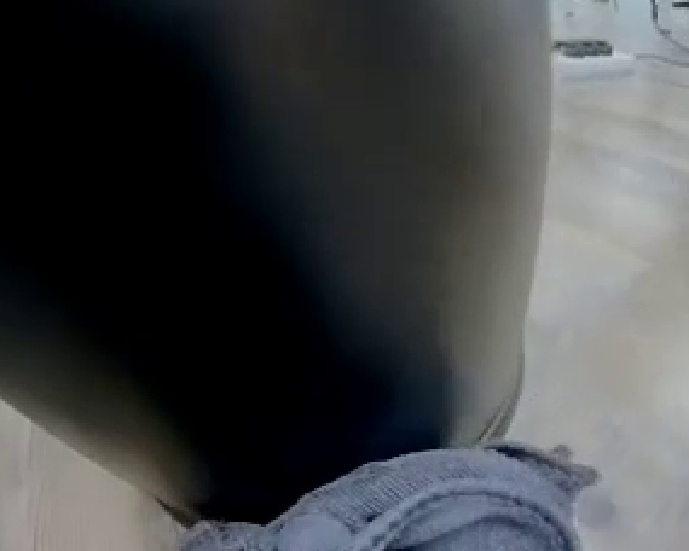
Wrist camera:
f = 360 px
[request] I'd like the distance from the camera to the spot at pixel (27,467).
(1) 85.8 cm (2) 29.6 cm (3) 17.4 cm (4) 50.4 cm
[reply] 3
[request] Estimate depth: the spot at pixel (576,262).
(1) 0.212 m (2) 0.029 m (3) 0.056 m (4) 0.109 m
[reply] 1
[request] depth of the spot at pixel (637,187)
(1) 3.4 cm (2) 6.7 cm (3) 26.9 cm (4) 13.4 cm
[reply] 3
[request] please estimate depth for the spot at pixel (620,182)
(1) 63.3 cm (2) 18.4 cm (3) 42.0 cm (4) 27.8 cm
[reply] 4
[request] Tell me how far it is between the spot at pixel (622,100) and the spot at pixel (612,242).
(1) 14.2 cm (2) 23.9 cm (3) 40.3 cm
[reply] 3
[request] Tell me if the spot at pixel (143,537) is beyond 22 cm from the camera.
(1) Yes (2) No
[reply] 2
